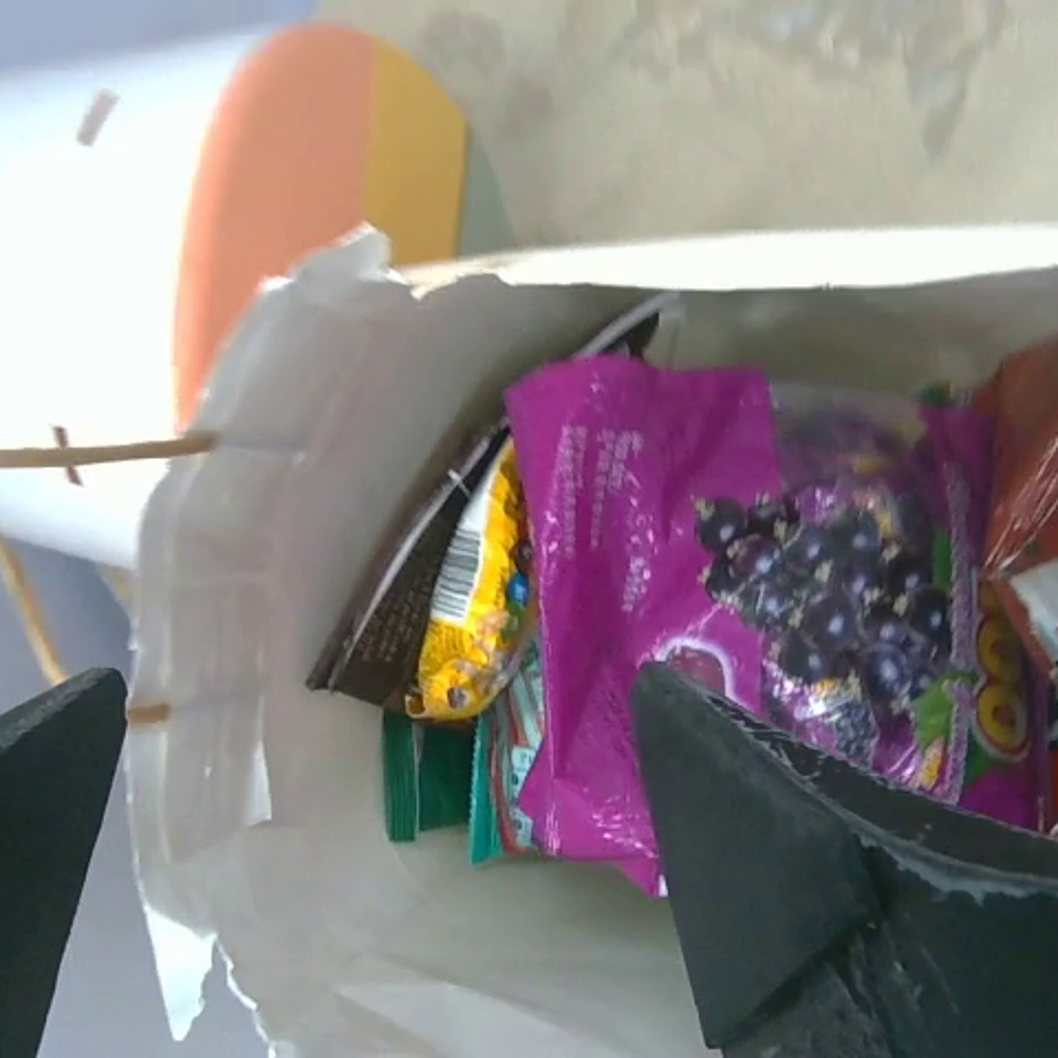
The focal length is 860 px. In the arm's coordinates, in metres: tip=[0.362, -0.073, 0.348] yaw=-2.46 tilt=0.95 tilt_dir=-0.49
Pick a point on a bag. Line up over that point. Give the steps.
Bag: at (364, 946)
Where the gripper would land: (536, 640)
Offset right in the picture ~ -0.055 m
Offset up in the picture ~ -0.092 m
Picture right, in the arm's axes = (cos(yaw), sin(yaw)) = (cos(-2.46), sin(-2.46)) = (-0.777, -0.630)
Picture up, in the arm's axes = (-sin(yaw), cos(yaw)) = (0.630, -0.777)
Move = offset right * picture right + offset up * picture up = -0.055 * (-0.777, -0.630) + (-0.092) * (0.630, -0.777) = (-0.015, 0.106) m
New position = tip + move = (0.362, -0.073) + (-0.015, 0.106) = (0.347, 0.033) m
Length of the move = sqrt((-0.015)**2 + 0.106**2) = 0.107 m
Lined up before the move (within 0.02 m)? 0.107 >= 0.02, so no
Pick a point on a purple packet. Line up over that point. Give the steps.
Purple packet: at (752, 534)
Where the gripper would land: (536, 640)
Offset right in the picture ~ 0.046 m
Offset up in the picture ~ 0.027 m
Picture right, in the arm's axes = (cos(yaw), sin(yaw)) = (cos(-2.46), sin(-2.46)) = (-0.777, -0.630)
Picture up, in the arm's axes = (-sin(yaw), cos(yaw)) = (0.630, -0.777)
Move = offset right * picture right + offset up * picture up = 0.046 * (-0.777, -0.630) + 0.027 * (0.630, -0.777) = (-0.019, -0.050) m
New position = tip + move = (0.362, -0.073) + (-0.019, -0.050) = (0.343, -0.123) m
Length of the move = sqrt((-0.019)**2 + (-0.050)**2) = 0.053 m
Lined up before the move (within 0.02 m)? 0.053 >= 0.02, so no
